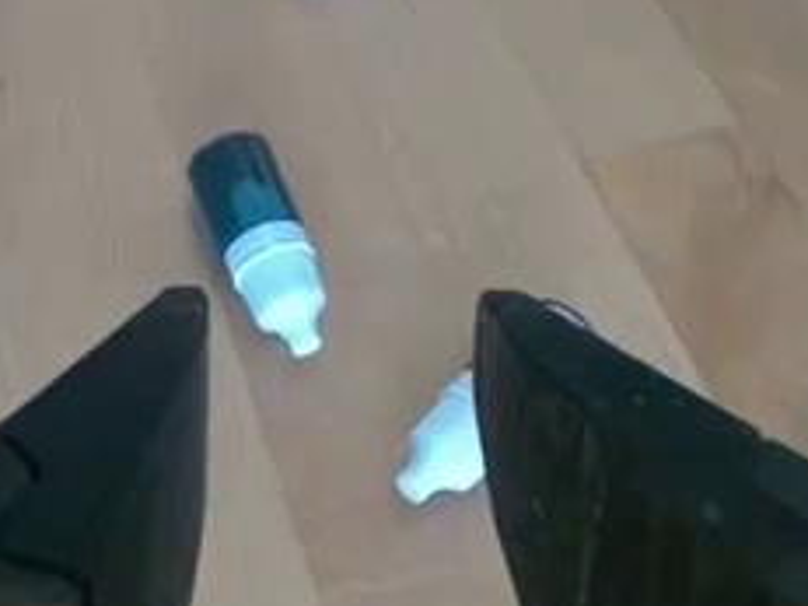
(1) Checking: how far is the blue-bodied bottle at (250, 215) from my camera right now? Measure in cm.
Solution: Estimated at 23.0 cm.
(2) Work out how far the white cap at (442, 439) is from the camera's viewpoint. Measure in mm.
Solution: 208 mm from the camera.
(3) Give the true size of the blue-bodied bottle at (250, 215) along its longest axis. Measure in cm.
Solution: Roughly 5.0 cm.
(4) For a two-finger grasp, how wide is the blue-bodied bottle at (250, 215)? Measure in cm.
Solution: Around 1.8 cm, I'd say.
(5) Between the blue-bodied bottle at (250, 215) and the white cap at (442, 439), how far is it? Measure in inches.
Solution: About 2.3 in, straight-line.
